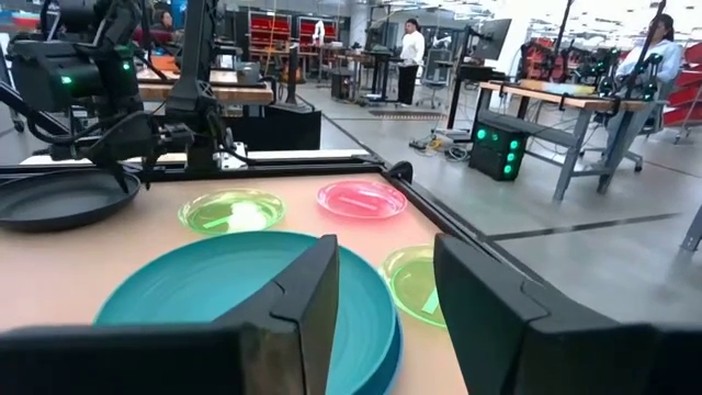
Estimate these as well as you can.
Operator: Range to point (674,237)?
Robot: It's 8.1ft away.
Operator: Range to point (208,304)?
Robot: It's 1.2ft away.
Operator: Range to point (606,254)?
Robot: It's 7.2ft away.
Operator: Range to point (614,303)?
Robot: It's 5.8ft away.
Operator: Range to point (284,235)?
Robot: It's 1.4ft away.
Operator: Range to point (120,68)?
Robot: It's 1.5ft away.
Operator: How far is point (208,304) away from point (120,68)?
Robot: Around 1.1ft.
